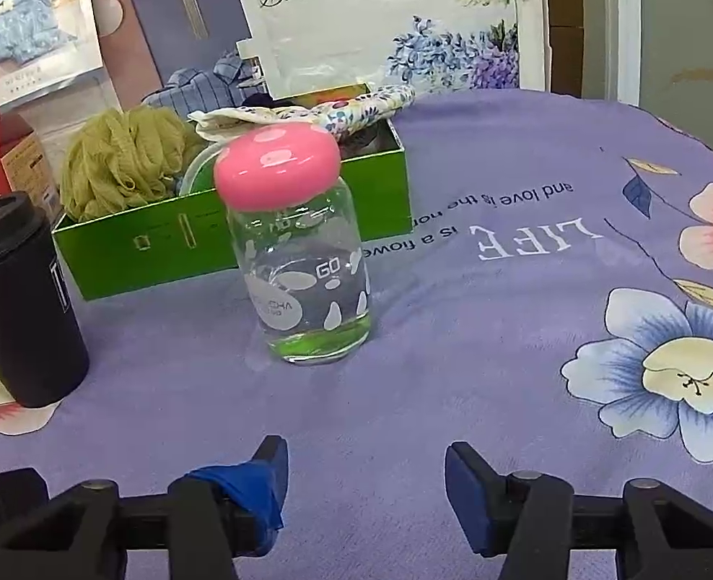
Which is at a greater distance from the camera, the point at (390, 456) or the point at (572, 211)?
point at (572, 211)
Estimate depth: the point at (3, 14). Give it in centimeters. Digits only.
46.8
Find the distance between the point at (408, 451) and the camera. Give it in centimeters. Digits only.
24.1
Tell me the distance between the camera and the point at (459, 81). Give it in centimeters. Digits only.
60.9
